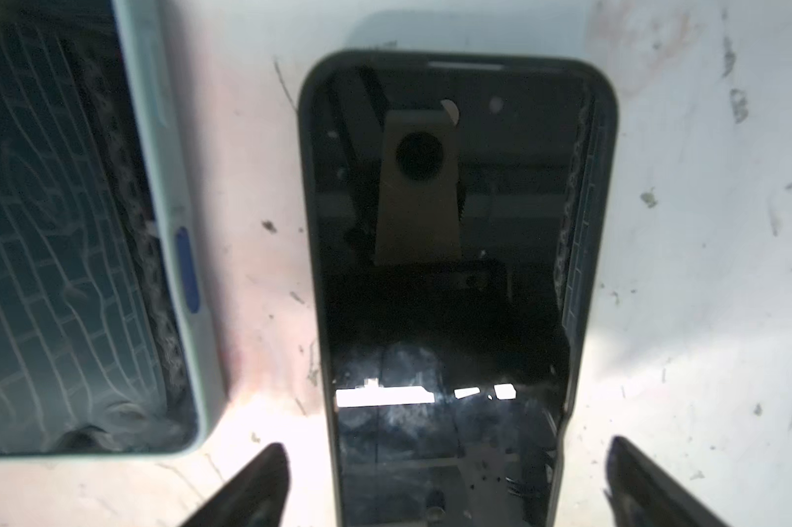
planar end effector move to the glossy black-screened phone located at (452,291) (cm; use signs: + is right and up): [0.5, 3.9]
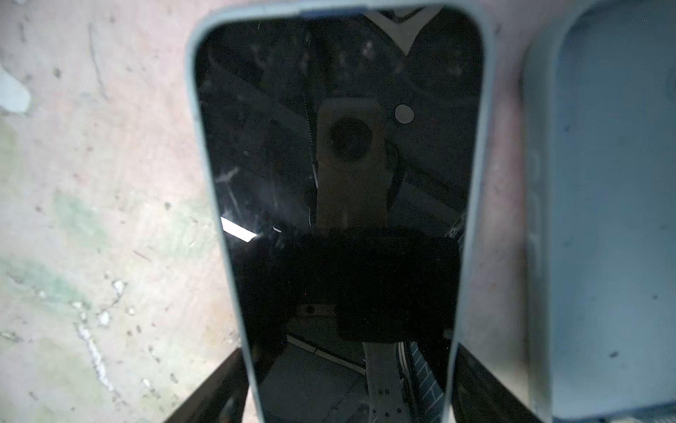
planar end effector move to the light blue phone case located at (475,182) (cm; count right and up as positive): [4.3, 6.4]
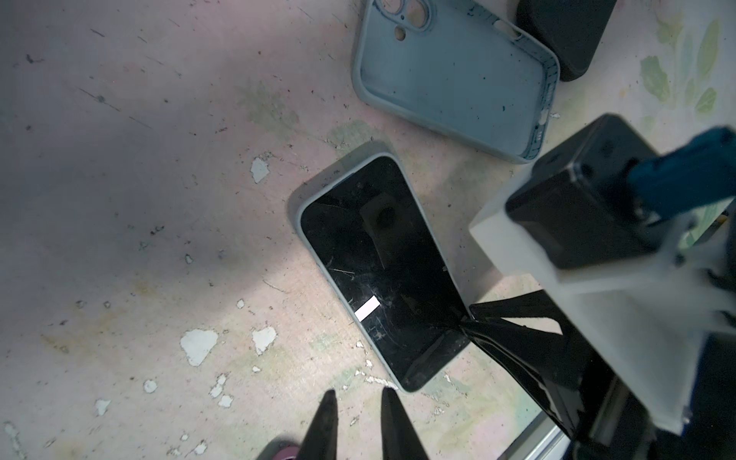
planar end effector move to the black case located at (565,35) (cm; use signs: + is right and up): [15.3, 13.4]
